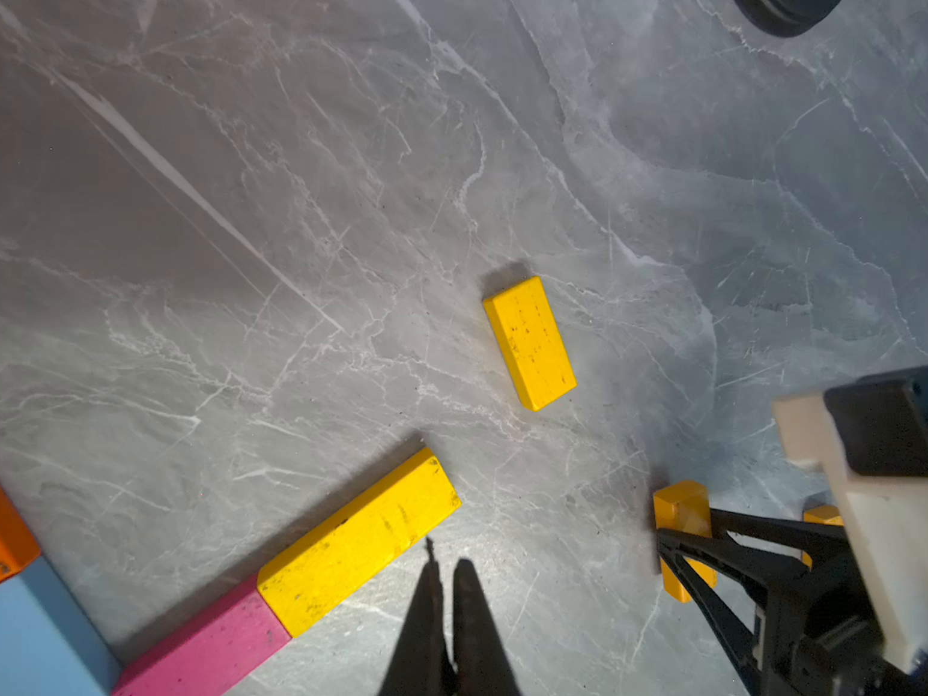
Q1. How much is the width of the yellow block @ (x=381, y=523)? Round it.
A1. 3 centimeters

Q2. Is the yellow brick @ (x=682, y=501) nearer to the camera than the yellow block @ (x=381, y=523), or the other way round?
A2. the yellow block

